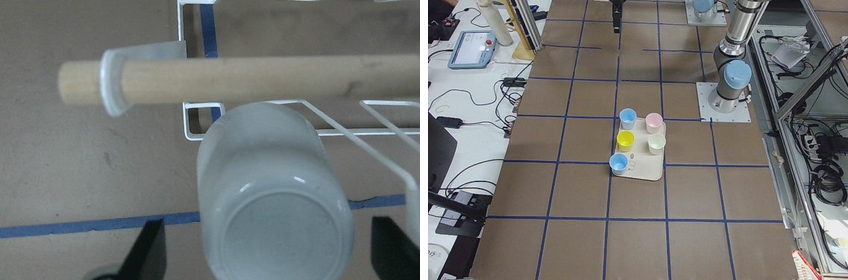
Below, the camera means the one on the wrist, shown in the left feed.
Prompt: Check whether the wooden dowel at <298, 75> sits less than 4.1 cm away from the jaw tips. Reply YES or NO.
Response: NO.

